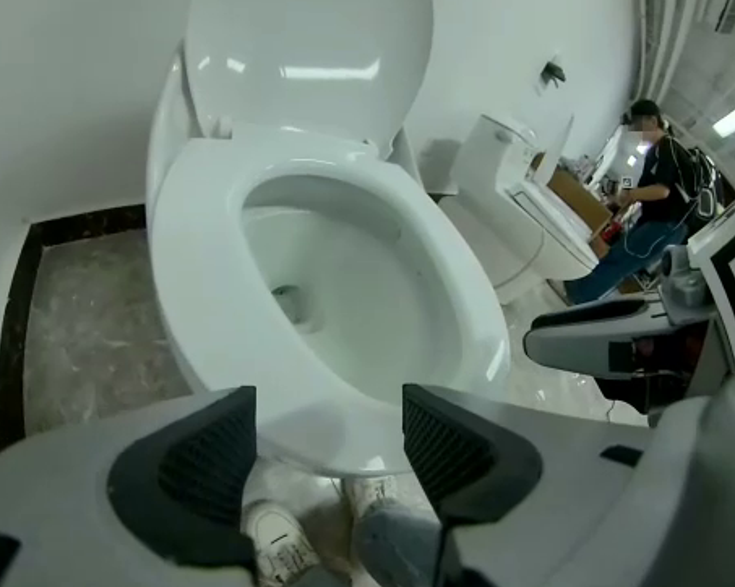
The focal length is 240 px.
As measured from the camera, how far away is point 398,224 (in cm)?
39.0

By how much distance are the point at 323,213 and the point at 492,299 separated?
28.0 centimetres

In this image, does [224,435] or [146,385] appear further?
[146,385]

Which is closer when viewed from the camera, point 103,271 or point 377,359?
point 377,359

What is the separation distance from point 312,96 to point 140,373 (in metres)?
0.60

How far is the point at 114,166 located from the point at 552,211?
137.6 centimetres

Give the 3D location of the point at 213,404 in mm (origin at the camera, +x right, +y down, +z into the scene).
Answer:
(-51, 39, 70)

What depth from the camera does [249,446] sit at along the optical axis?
3.33 inches

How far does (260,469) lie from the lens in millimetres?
391

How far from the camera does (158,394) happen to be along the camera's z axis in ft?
1.20

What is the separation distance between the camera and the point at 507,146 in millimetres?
770

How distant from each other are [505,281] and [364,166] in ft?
2.98

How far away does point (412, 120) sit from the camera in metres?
0.83

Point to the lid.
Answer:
(310, 18)

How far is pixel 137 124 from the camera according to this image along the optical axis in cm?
33.2

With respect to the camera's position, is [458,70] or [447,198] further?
[447,198]

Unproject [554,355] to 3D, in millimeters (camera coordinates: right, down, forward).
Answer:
(121, 42, 142)

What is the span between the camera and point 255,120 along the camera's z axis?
26.2 cm
